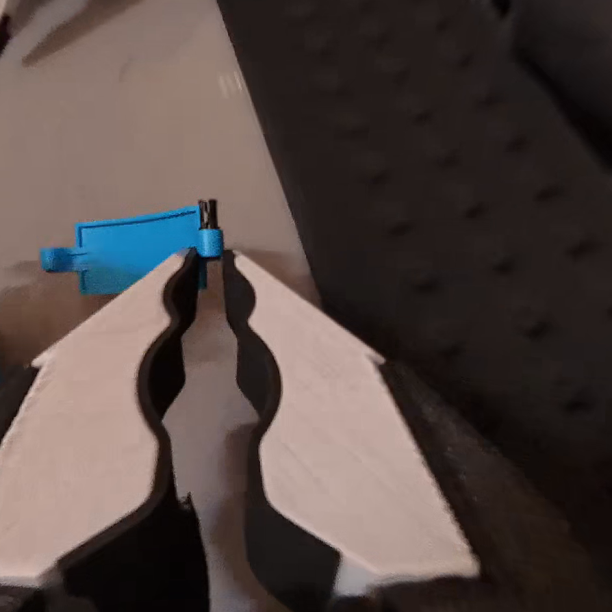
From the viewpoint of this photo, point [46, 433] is 75mm away.
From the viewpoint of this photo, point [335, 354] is 100mm away.
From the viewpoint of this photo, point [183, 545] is 153mm away.
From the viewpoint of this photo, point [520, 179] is 190mm away.
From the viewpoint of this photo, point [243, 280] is 120mm away.
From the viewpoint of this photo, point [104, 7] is 264mm away.
